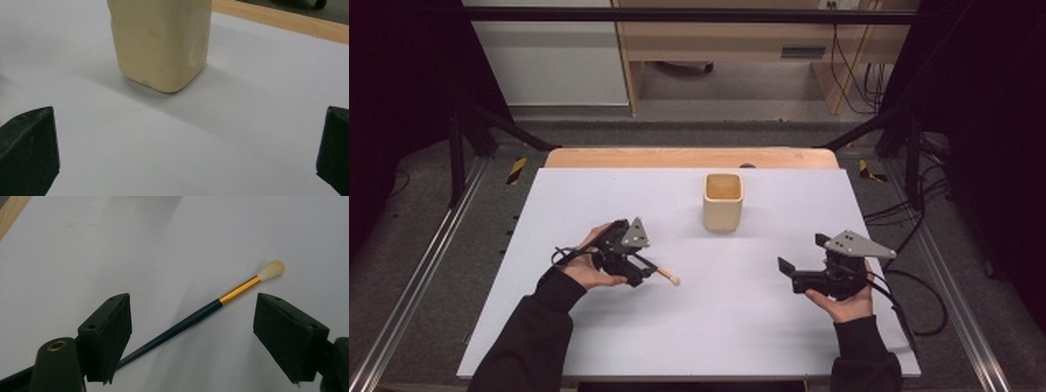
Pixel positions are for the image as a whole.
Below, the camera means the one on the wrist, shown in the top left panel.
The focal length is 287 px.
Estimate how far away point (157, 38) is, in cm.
24.8
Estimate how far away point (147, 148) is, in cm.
25.0
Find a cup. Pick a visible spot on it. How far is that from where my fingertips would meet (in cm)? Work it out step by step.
Where the fingertips would meet: pixel (183, 121), depth ≈ 11.2 cm
Cup: pixel (162, 21), depth ≈ 23.5 cm
Ahead = object depth - fingertip depth = 23.5 - 11.2 = 12.3 cm
Right of the fingertips ≈ -0.7 cm
Down from the fingertips ≈ -7.3 cm
Straight-line distance = √(ahead² + right² + down²) = √(12.3² + (-0.7)² + (-7.3)²) = 14.3 cm
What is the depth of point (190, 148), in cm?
24.9
